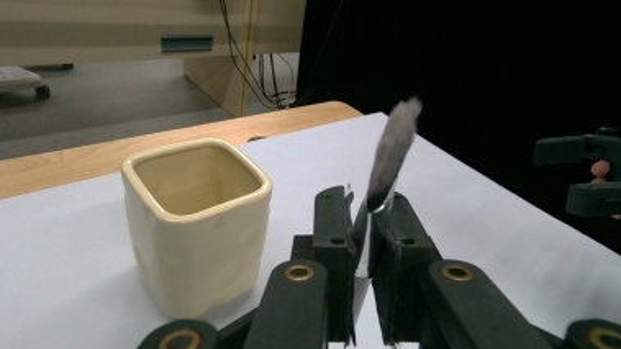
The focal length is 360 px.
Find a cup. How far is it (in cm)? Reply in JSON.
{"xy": [195, 238], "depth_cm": 20.9}
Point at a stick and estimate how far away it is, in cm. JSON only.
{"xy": [390, 154], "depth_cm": 8.0}
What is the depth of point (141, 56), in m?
1.33
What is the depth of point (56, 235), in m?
0.30
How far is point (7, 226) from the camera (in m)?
0.30
